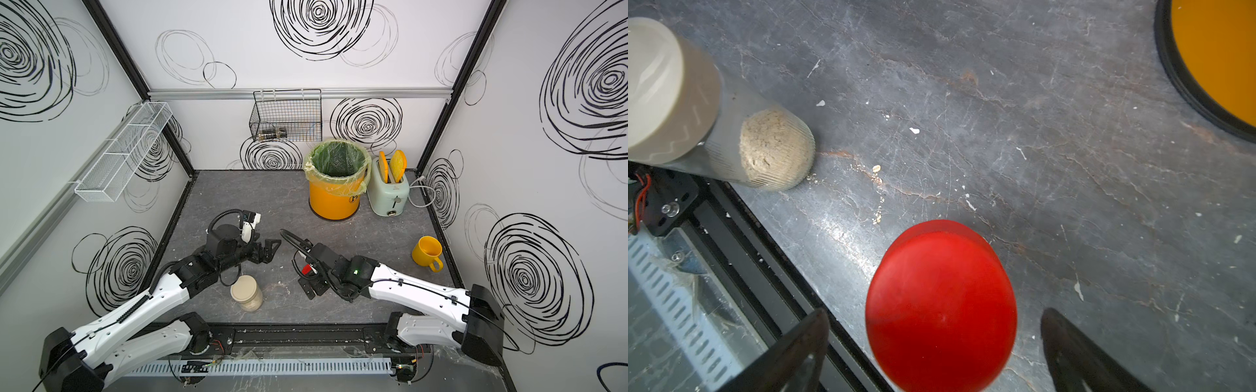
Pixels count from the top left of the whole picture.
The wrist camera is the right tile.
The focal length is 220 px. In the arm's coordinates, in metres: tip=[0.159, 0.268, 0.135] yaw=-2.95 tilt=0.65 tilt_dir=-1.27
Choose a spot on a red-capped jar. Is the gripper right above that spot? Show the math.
Red-capped jar: at (940, 288)
Going straight down, the gripper lands at: (937, 319)
Error right in the image ~ 0.002 m
Error up in the image ~ 0.015 m
Image right, in the arm's axes = (cos(yaw), sin(yaw)) = (cos(-2.95), sin(-2.95)) = (-0.982, -0.190)
Image up, in the arm's axes = (-sin(yaw), cos(yaw)) = (0.190, -0.982)
Move = error right * image right + error up * image up = 0.002 * (-0.982, -0.190) + 0.015 * (0.190, -0.982) = (0.001, -0.015) m
Goal = tip + move = (0.159, 0.268) + (0.001, -0.015) = (0.160, 0.253) m
Distance to move = sqrt(0.001**2 + (-0.015)**2) = 0.015 m
Lined up (within 0.02 m)? 0.015 < 0.02, so yes
